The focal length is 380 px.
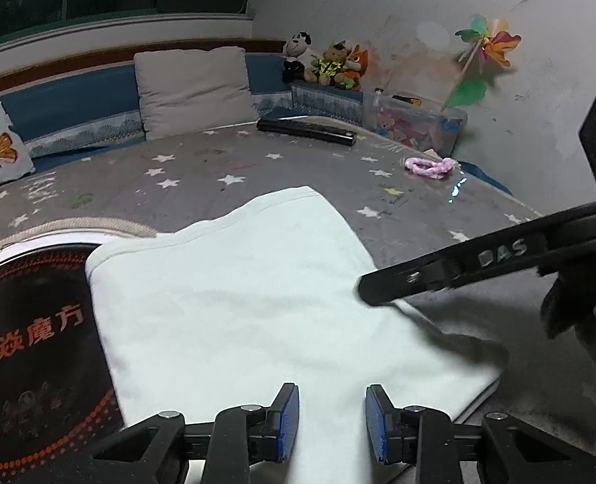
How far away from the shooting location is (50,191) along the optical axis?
377mm

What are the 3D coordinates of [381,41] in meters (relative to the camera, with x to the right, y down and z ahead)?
(0.414, -1.094, 1.758)

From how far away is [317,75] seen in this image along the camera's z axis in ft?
6.635

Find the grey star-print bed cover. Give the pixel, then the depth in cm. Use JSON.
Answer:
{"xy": [431, 190], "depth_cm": 44.8}

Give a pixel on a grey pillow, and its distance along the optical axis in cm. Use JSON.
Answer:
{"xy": [194, 89], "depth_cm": 168.2}

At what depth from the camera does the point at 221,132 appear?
1.930ft

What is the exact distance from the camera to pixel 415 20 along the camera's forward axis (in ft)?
5.130

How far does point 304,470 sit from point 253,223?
0.172 meters

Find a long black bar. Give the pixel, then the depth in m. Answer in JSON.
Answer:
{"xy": [307, 132], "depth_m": 0.587}

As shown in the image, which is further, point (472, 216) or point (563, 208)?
point (563, 208)

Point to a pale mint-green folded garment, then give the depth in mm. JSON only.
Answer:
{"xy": [254, 301], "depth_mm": 192}

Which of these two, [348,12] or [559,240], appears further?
[348,12]

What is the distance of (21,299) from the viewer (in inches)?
9.00

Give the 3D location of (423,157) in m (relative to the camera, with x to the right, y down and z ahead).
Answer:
(0.197, -0.140, 0.564)

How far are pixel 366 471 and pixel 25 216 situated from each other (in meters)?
0.401

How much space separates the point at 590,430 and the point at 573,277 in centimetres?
10.7

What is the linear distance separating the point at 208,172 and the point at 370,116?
4.565ft

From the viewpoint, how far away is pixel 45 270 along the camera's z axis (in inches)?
10.23

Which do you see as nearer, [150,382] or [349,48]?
[150,382]

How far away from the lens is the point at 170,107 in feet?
5.330

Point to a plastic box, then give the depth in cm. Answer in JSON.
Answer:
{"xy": [411, 122], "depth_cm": 149.0}

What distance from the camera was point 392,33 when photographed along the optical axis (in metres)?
1.691
